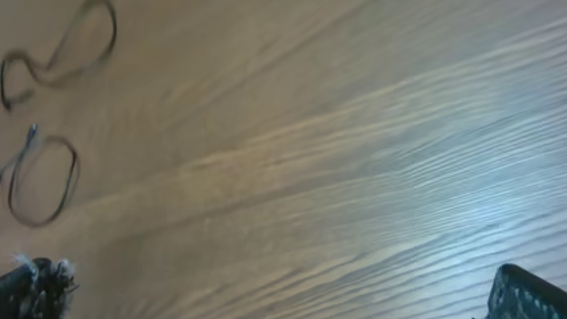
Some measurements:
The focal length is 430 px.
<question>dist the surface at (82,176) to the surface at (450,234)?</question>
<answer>22.4 inches.</answer>
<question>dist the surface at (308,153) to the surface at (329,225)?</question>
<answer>3.4 inches.</answer>
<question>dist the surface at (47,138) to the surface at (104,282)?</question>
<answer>12.3 inches.</answer>
